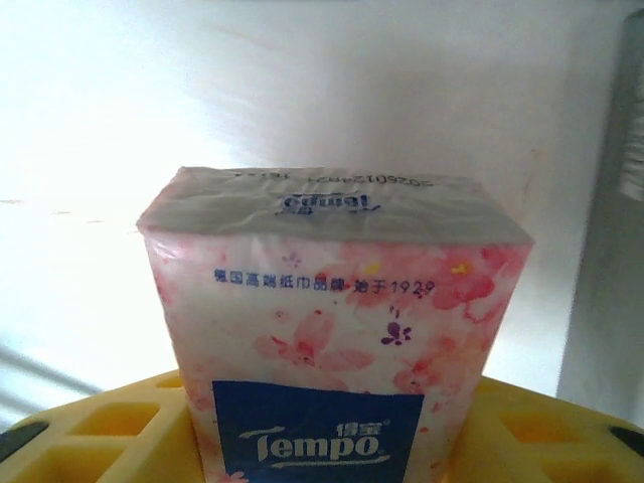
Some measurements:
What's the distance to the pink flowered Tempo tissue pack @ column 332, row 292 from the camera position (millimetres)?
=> 51
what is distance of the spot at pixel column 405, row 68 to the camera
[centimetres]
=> 10.4
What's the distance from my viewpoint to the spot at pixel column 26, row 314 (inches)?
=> 6.4
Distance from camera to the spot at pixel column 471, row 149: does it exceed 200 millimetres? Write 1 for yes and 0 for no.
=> 0
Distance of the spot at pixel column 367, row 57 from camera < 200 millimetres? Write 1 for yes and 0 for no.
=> 1
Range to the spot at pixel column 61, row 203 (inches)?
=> 5.4
